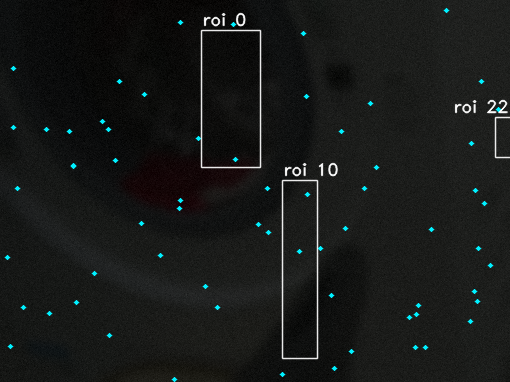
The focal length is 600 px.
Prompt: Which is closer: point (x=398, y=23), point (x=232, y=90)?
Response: point (x=398, y=23)

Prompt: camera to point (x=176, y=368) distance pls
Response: approx. 72.2 cm

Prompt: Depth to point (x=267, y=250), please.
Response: approx. 62.4 cm

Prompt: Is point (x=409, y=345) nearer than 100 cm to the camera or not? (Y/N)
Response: Y

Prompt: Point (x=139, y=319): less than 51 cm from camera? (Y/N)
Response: N

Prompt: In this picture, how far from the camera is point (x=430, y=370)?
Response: approx. 58.0 cm

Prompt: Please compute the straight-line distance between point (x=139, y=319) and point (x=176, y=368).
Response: approx. 6.7 cm

